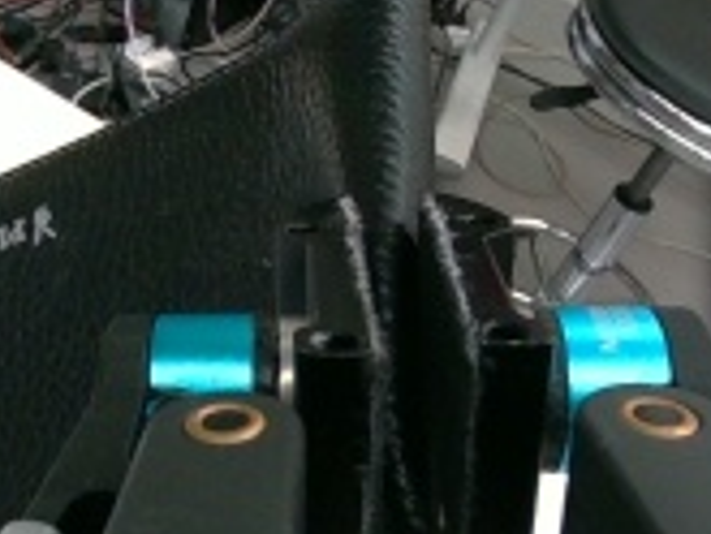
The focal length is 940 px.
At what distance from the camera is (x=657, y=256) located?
163.8 centimetres

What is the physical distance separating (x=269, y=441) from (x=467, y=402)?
0.94 inches

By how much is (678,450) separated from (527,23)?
187.3 cm

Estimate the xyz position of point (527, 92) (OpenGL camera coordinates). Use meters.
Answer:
(0.329, 0.334, -1.851)

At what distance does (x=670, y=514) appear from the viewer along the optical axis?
0.065 meters

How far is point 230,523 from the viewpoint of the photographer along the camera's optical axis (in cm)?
6.4

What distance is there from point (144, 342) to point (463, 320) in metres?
0.032

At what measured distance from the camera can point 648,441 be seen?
73 millimetres

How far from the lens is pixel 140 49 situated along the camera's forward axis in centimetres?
144.3

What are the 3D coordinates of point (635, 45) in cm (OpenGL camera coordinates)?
(26.0, 20.6, -90.1)

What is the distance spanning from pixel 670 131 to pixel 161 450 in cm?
87.2

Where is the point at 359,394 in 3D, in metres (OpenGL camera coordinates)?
(0.000, -0.012, -0.088)

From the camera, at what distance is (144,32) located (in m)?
1.496

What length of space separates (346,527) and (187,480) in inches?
1.01

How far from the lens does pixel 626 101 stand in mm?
895

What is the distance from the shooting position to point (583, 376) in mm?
90

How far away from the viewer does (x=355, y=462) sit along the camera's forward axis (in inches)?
3.49
